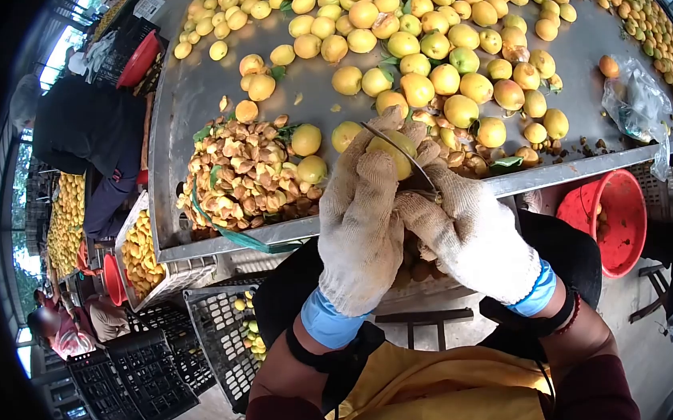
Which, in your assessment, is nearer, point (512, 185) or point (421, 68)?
point (512, 185)

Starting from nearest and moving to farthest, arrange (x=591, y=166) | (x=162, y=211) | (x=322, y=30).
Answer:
(x=591, y=166) → (x=322, y=30) → (x=162, y=211)

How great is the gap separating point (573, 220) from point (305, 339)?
30.14 inches

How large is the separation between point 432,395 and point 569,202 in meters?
0.713

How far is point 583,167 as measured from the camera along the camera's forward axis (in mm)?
213

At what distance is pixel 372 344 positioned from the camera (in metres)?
0.270

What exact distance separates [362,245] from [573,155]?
15.54 inches

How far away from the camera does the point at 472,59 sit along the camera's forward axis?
0.280 metres

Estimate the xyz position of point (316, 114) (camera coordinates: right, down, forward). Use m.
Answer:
(-0.038, -0.168, 0.413)

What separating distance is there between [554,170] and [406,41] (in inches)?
11.61

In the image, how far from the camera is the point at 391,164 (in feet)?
0.513

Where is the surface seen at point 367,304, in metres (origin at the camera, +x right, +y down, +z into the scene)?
(0.024, 0.080, 0.195)

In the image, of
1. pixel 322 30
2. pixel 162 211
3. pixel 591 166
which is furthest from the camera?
pixel 162 211

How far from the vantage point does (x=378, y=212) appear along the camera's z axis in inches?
6.49

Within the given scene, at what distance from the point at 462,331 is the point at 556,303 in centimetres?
65.9

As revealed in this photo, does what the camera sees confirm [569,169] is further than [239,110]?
No

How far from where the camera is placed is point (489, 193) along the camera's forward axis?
166 millimetres

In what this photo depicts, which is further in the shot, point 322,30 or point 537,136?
point 322,30

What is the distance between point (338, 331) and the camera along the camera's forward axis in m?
0.204

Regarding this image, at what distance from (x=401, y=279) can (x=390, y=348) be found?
239 millimetres

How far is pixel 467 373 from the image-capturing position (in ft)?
0.825

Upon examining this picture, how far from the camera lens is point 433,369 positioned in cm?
28.7

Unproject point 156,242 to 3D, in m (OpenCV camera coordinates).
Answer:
(-0.415, 0.072, 0.447)
